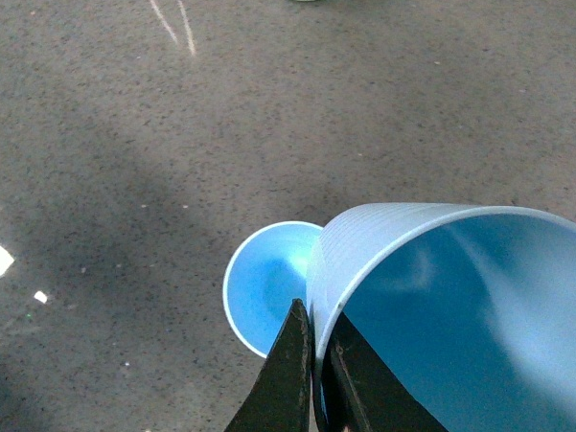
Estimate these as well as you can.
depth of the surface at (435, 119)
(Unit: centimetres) Approx. 31.6 centimetres.
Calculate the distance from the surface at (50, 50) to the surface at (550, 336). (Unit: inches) Approx. 16.0 inches.
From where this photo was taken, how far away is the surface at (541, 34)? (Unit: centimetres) Approx. 33.4 centimetres.
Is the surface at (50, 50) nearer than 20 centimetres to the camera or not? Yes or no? No.
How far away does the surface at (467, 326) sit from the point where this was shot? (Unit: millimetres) Approx. 144 millimetres.
